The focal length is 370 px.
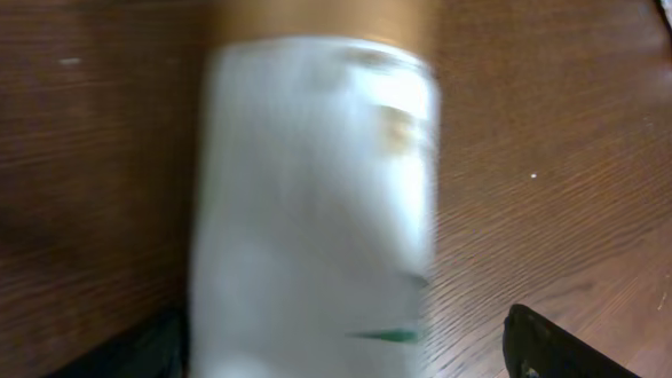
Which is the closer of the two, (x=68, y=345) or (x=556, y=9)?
(x=68, y=345)

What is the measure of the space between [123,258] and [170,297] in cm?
1.6

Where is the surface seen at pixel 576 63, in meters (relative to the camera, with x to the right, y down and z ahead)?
(0.134, -0.070, 0.204)

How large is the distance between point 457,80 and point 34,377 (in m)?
0.164

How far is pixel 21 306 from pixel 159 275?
28 millimetres

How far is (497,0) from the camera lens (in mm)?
167

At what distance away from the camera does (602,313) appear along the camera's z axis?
0.229 meters

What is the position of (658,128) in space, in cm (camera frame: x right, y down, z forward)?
(23.7, -4.4, 26.6)

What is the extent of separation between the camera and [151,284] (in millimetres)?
97

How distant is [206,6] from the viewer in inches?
4.04

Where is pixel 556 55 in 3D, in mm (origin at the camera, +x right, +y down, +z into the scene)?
(117, -71, 193)

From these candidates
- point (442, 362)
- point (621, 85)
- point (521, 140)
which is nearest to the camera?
point (442, 362)

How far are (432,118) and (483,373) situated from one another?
0.392ft

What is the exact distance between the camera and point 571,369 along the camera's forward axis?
66 mm

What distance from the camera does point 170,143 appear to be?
0.324 feet

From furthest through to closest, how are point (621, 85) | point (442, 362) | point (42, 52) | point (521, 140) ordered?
point (621, 85) > point (521, 140) > point (442, 362) > point (42, 52)

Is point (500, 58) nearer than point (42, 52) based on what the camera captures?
No

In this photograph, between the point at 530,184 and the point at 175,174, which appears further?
the point at 530,184

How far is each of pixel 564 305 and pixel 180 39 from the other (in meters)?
0.226

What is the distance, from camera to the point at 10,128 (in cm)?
8.2

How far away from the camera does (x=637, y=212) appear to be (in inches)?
9.88

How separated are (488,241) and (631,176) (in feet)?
0.504

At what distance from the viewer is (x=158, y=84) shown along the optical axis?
0.318 feet
